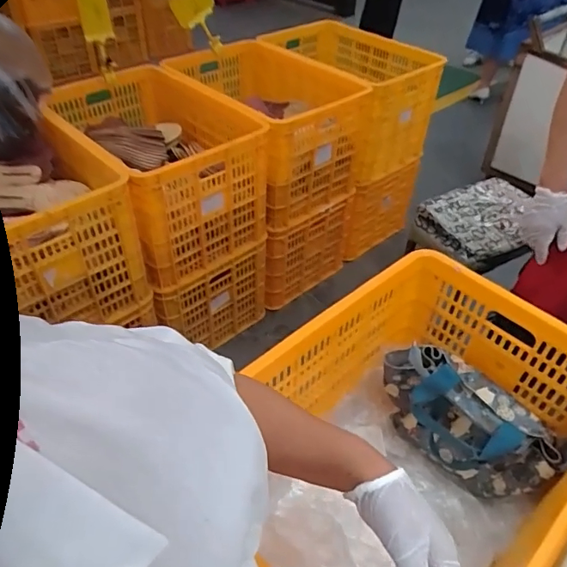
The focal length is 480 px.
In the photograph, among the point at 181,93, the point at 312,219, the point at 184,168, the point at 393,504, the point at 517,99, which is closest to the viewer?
the point at 393,504

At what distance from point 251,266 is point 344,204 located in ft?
1.485

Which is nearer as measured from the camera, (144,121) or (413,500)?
(413,500)

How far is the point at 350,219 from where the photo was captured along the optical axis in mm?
1862

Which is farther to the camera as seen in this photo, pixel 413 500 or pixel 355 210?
pixel 355 210

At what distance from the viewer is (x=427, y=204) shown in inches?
54.83

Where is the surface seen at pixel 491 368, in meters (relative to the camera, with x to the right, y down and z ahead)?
(0.406, 0.167, 0.932)

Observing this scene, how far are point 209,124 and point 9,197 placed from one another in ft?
1.997

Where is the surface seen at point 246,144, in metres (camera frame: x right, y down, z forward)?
(-0.096, -0.364, 1.255)

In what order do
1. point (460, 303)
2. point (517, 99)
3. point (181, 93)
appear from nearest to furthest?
point (460, 303) → point (181, 93) → point (517, 99)

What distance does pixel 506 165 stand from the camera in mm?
2483

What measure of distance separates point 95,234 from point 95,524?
37.68 inches

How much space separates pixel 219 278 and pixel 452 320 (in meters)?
0.763

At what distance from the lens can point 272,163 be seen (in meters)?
1.387

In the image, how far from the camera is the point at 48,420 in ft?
0.710

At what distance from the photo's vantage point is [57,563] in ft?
0.634

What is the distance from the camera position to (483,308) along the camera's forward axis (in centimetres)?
88.2

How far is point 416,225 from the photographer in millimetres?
1389

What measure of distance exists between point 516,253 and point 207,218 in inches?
33.20

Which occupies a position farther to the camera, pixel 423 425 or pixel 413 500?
pixel 423 425

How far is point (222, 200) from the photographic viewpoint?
50.65 inches

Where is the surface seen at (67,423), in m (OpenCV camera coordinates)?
(-0.100, 0.064, 0.221)

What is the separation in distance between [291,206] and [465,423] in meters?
0.881
